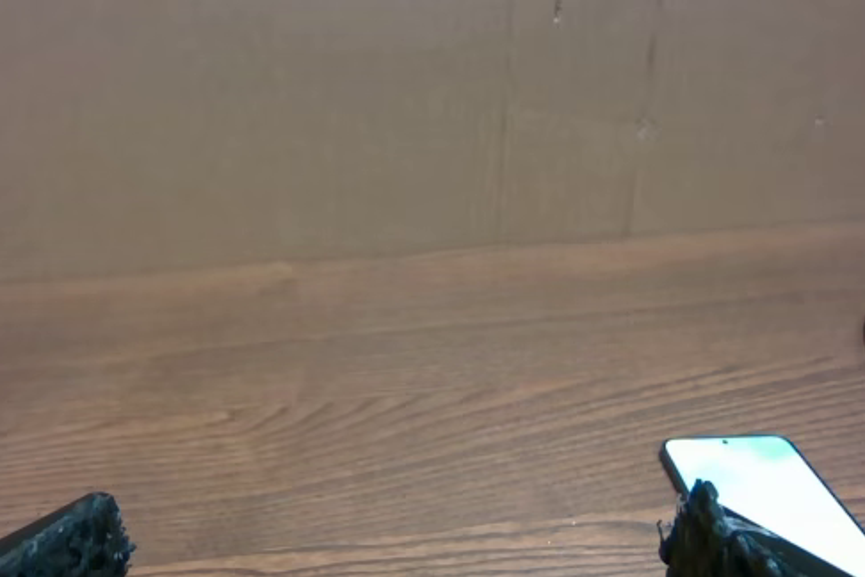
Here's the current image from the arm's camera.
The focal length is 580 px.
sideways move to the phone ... right by 7.7 inches
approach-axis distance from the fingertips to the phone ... 6.5 inches
